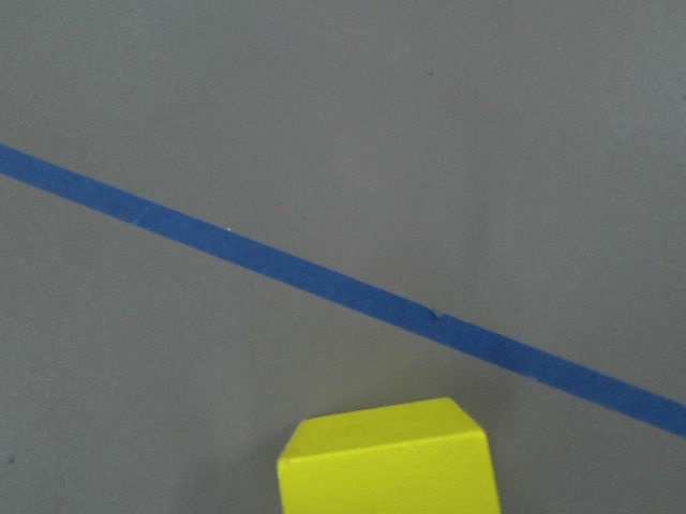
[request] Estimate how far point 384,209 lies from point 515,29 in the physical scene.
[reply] 7.6 centimetres
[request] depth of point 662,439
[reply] 15.7 centimetres
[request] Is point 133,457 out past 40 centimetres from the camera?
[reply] no
